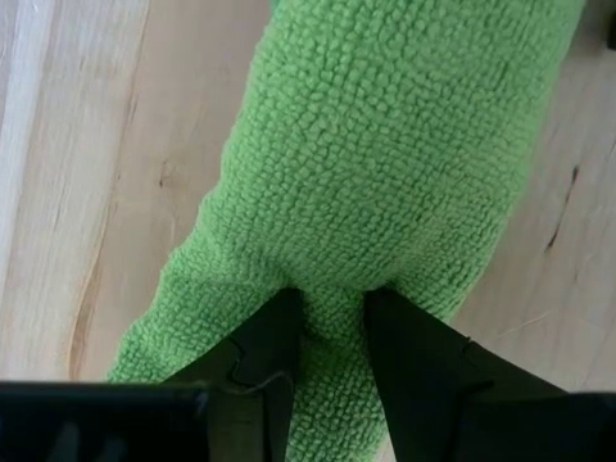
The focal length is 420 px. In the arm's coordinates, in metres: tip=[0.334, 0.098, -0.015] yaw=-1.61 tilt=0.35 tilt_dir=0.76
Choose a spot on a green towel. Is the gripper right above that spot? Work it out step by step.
Green towel: at (359, 200)
Where the gripper would land: (334, 307)
Error right in the image ≈ 0.008 m
Error up in the image ≈ 0.028 m
Image right, in the arm's axes = (cos(yaw), sin(yaw)) = (cos(-1.61), sin(-1.61)) = (-0.039, -0.999)
Image up, in the arm's axes = (-sin(yaw), cos(yaw)) = (0.999, -0.039)
Move = error right · image right + error up · image up = 0.008 · (-0.039, -0.999) + 0.028 · (0.999, -0.039) = (0.028, -0.009) m
New position = tip + move = (0.334, 0.098) + (0.028, -0.009) = (0.362, 0.089) m
Distance to move = √(0.028² + (-0.009)²) = 0.029 m
Lined up (within 0.02 m)? 0.029 ≥ 0.02, so no
